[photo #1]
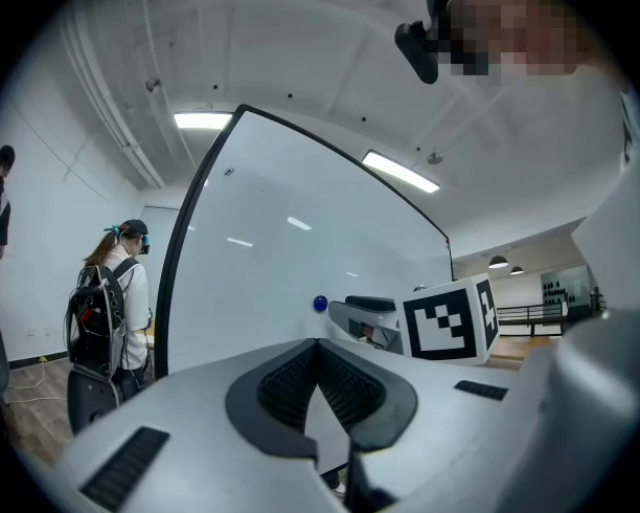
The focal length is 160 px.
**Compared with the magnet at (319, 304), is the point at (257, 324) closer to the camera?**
Yes

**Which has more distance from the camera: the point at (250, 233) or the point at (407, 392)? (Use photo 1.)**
point at (250, 233)

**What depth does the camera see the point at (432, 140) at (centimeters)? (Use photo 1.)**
181.7

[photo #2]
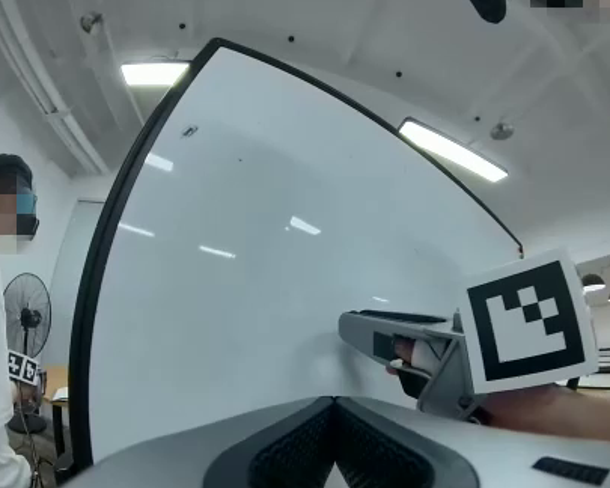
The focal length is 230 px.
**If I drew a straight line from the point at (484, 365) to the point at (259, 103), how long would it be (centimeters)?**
37.6

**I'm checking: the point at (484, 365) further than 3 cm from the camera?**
Yes

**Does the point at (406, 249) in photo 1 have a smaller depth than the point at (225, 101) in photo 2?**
No

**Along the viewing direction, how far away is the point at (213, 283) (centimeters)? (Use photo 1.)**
20.0

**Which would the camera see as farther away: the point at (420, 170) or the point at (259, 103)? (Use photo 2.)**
point at (420, 170)

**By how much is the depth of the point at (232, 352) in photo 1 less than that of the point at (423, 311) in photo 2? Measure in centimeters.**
13.5

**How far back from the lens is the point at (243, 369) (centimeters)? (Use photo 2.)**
19.9

